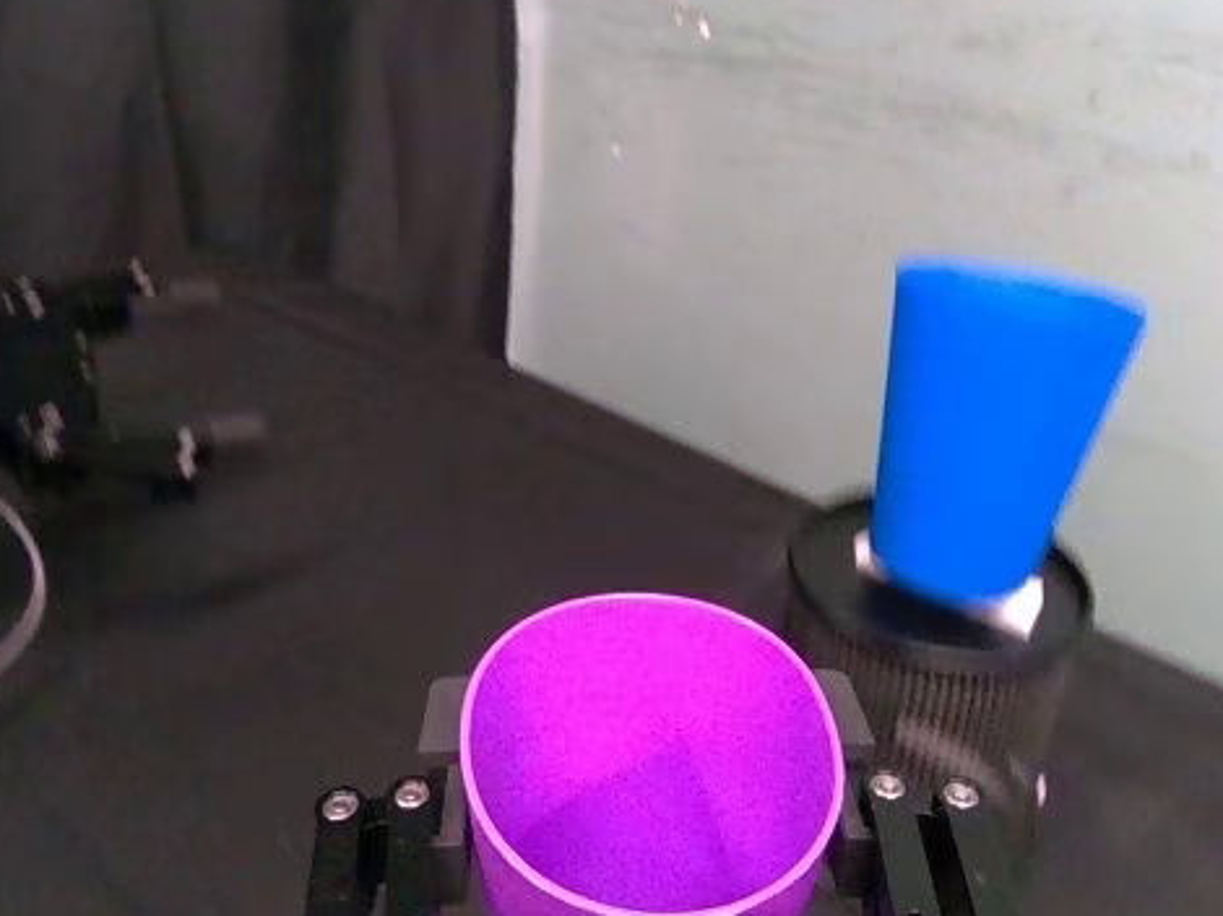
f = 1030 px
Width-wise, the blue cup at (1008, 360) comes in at 2 inches.
